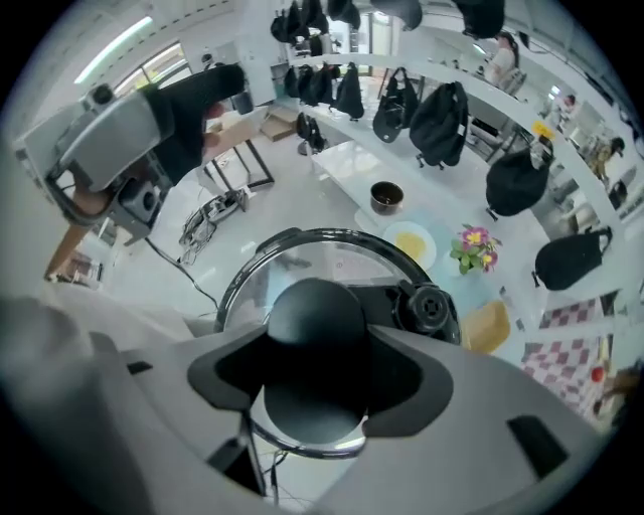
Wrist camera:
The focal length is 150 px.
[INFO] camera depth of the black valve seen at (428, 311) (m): 0.10
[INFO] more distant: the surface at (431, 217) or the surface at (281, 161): surface at (281, 161)
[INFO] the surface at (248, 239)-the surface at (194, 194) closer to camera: surface at (248, 239)
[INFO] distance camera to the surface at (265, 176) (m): 1.56
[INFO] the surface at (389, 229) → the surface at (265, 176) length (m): 1.63
